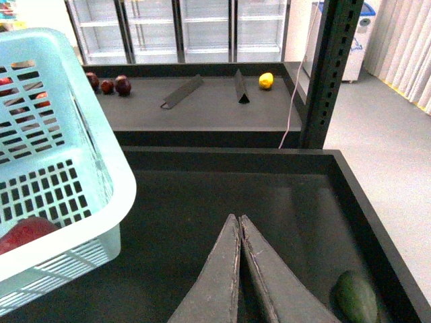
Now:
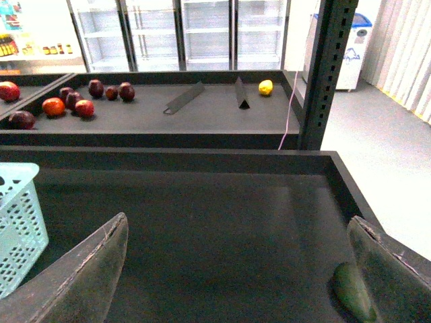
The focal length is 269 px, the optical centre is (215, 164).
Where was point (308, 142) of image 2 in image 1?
[310, 141]
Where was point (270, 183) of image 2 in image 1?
[271, 183]
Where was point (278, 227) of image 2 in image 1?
[279, 231]
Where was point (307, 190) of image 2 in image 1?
[309, 190]
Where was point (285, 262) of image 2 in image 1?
hidden
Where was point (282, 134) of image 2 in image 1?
[283, 132]
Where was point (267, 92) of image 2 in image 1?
[268, 85]
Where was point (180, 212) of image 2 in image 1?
[178, 214]
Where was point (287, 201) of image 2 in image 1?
[288, 202]
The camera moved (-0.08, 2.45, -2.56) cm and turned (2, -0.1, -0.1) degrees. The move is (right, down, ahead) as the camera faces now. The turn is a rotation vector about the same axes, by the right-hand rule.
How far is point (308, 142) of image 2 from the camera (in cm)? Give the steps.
Match in image 1: (310, 141)
Lens distortion: small
With the camera's turn undone = (310, 141) rotated by (-2, 0.1, 0.1) degrees = (310, 151)
Parallax in y = 151 - 142 = 9 px, too small to triangulate
Estimated depth ~ 77.6 cm
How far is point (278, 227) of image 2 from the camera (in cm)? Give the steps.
Match in image 1: (279, 231)
Lens distortion: small
With the camera's turn undone = (279, 231) rotated by (-2, 0.1, 0.1) degrees = (280, 241)
Parallax in y = 241 - 227 = 14 px
Pixels from centre = 241 - 164 = 77 px
Depth = (focal length * move down - pixels from centre * move ahead) / parallax = (269 * 2.45 - 77 * (-2.56)) / 14 = (659.05 - (-197.12)) / 14 = 856.17 / 14 = 61.2 cm
